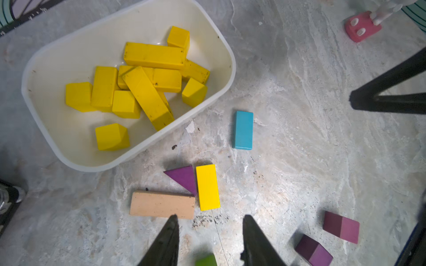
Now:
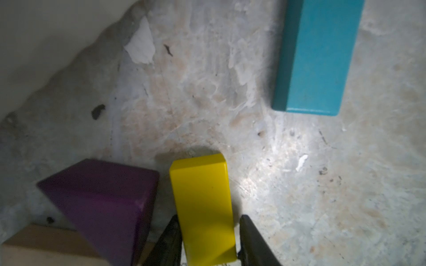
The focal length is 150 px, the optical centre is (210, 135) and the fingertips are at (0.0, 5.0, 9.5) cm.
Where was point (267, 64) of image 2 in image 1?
[229, 133]
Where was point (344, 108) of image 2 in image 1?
[257, 148]
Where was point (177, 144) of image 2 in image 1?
[199, 159]
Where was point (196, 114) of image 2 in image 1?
[206, 149]
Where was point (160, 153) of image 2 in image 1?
[193, 162]
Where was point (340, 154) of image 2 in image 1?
[260, 165]
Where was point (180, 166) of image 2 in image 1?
[199, 167]
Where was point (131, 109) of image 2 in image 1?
[185, 146]
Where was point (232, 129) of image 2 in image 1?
[219, 154]
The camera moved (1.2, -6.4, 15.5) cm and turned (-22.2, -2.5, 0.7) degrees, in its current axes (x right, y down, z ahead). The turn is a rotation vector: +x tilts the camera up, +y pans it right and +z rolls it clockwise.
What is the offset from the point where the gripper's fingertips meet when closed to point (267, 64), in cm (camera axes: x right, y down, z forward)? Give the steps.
Same point in image 1: (229, 133)
Lens distortion: small
With the camera's turn undone = (229, 133) rotated by (22.2, 2.5, -0.7) degrees = (237, 71)
Disparity in x = 237 - 267 = -30 px
Pixels from centre = 237 - 210 = 27 px
Depth = (focal length * move right - pixels from centre * move ahead) / disparity = (150 * 1.2 - 27 * 15.5) / (-30) = (180 - 418.5) / (-30) = -238.5 / (-30) = 8.0 cm
Right of the camera ~ 3.1 cm
Down from the camera ~ -3.6 cm
Offset = (right, down, depth) - fingertips = (3.1, -3.6, 8.0) - (0.0, 5.0, 9.5) = (3.1, -8.6, -1.5) cm
Between the fingers? no
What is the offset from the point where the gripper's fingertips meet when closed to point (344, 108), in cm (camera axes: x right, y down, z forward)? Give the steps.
Same point in image 1: (257, 148)
Lens distortion: small
With the camera's turn undone = (257, 148) rotated by (22.2, 2.5, -0.7) degrees = (266, 87)
Disparity in x = 266 - 344 = -78 px
Pixels from centre = 266 - 210 = 56 px
Depth = (focal length * move right - pixels from centre * move ahead) / disparity = (150 * 1.2 - 56 * 15.5) / (-78) = (180 - 868) / (-78) = -688 / (-78) = 8.8 cm
Right of the camera = (x - centre x) * depth / focal length = (344 - 210) * 8.8 / 150 = 7.9 cm
Down from the camera = (y - centre y) * depth / focal length = (108 - 135) * 8.8 / 150 = -1.6 cm
Offset = (right, down, depth) - fingertips = (7.9, -1.6, 8.8) - (0.0, 5.0, 9.5) = (7.9, -6.6, -0.7) cm
Between the fingers? no
